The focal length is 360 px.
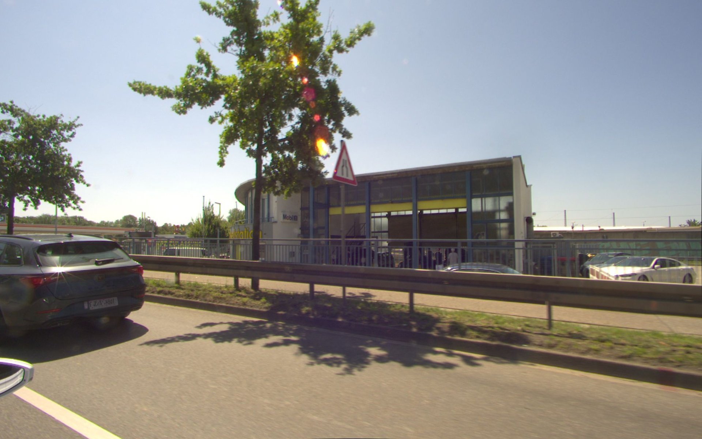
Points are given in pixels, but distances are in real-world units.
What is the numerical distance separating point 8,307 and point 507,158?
1875 centimetres

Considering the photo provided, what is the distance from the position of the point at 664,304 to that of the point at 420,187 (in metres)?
17.5

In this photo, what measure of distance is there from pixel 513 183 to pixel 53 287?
61.8 feet

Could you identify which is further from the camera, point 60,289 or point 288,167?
point 288,167

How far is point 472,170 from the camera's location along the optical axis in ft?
64.7

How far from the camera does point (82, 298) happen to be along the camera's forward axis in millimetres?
4657

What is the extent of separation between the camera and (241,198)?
1181 inches

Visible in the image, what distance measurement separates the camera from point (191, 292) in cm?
750

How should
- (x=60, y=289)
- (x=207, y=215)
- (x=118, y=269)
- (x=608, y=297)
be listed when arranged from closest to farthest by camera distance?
1. (x=608, y=297)
2. (x=60, y=289)
3. (x=118, y=269)
4. (x=207, y=215)

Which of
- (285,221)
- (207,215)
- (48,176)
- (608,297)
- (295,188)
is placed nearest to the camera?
(608,297)

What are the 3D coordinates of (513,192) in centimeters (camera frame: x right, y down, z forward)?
(839, -168, 1858)

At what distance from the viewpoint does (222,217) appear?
38.7m

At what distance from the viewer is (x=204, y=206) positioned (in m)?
34.9

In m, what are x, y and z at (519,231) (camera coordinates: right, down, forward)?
(8.55, 0.25, 18.33)

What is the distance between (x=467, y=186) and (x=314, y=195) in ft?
30.6

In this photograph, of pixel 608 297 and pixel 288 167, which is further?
pixel 288 167

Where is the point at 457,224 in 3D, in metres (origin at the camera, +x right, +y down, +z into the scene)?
(8.89, -0.15, 30.18)

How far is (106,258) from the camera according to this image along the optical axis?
17.0 ft

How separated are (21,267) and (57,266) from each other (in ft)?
1.95

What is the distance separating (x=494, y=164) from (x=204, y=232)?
99.2 ft

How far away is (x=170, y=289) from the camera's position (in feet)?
25.8

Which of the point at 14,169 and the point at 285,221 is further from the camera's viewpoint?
the point at 285,221

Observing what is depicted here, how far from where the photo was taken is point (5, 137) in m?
13.5
